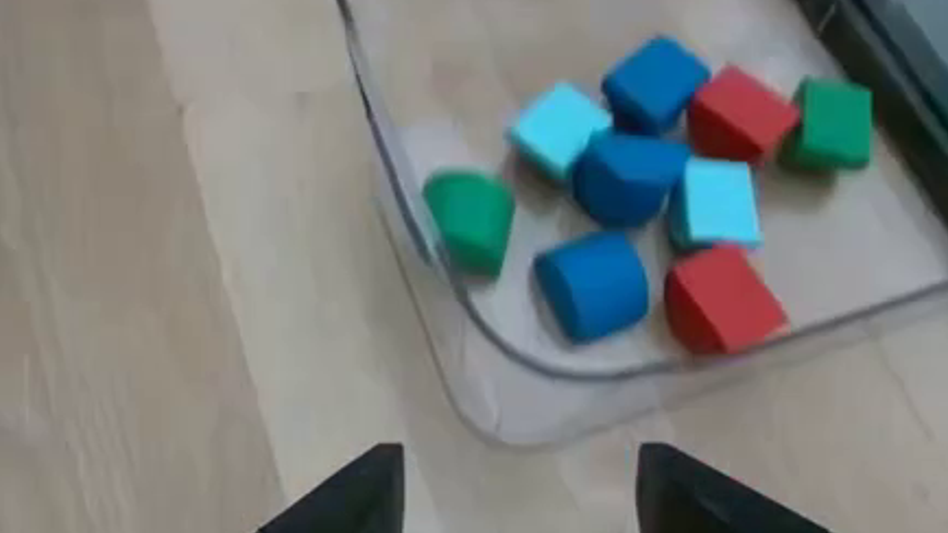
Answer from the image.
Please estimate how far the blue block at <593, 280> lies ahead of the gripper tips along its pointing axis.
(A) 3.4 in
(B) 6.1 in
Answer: B
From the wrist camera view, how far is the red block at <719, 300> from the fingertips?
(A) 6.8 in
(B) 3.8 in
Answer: A
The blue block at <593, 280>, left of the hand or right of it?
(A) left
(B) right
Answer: B
